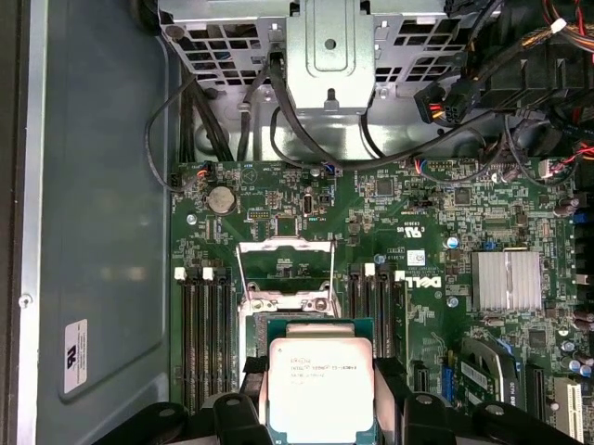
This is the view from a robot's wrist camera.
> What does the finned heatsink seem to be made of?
Silvery metal, perhaps aluminium
> Guess how far pixel (319, 228) is from the lens. No need to be exact.
around 277mm
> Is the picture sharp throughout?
No, it looks a little soft, and the fine print is hard to read.
> How far does pixel (463, 259) sit from the cpu located at (319, 390)? No need to be exact.
around 177mm
> Of the two, the cpu located at (319, 390) and pixel (463, 259), which is closest to the camera?
the cpu located at (319, 390)
> For this image, determine the depth of pixel (71, 295). No need to be exact.
around 165mm
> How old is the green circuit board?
The photo doesn't show the board's age, so I can't tell.
